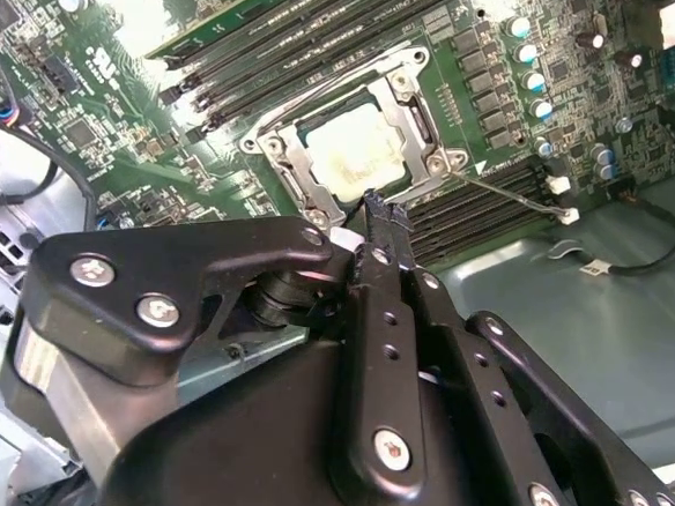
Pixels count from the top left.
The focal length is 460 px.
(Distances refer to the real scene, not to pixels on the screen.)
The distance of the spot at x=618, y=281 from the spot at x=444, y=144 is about 107 mm.
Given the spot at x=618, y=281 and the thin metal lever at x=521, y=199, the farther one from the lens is the thin metal lever at x=521, y=199.
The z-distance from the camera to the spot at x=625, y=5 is 200 mm.
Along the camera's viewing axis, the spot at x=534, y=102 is 222 mm out.
